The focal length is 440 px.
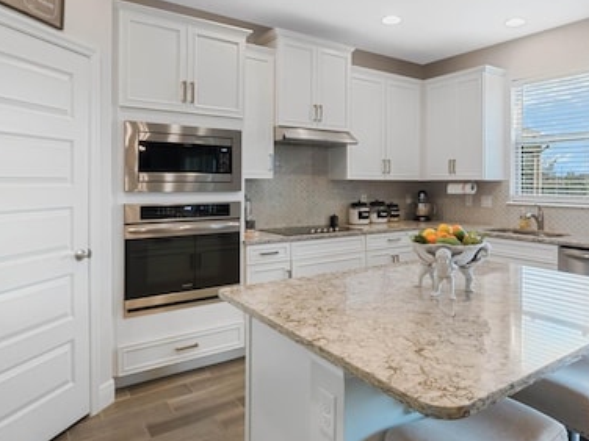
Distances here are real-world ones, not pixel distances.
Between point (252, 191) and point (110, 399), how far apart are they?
6.13 feet

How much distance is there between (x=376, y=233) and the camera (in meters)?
4.05

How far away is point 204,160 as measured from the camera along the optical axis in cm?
336

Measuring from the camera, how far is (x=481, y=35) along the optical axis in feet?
12.8

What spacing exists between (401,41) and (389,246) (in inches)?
81.3

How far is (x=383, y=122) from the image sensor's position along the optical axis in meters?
4.45

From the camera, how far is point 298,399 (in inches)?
59.6

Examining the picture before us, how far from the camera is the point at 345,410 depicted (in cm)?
128

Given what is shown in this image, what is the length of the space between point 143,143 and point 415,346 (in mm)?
2489

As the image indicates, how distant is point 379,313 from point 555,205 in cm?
309

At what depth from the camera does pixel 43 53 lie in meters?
2.42

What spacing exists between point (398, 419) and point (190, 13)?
11.5ft

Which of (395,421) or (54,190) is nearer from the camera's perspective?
(395,421)

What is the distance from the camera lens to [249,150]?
370cm

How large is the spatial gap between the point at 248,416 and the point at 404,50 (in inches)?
156

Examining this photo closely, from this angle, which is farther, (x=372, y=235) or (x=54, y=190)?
(x=372, y=235)

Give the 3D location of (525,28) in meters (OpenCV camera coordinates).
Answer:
(2.12, -1.76, 3.65)

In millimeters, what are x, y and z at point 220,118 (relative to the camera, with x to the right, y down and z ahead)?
(-534, -780, 3416)

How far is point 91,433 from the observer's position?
8.88 feet

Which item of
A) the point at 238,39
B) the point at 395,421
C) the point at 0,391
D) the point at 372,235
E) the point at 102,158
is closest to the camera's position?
the point at 395,421

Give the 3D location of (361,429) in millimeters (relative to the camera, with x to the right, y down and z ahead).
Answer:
(203, 604, 1324)

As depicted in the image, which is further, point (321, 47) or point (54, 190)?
point (321, 47)

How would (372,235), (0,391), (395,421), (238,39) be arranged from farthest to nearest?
(372,235)
(238,39)
(0,391)
(395,421)
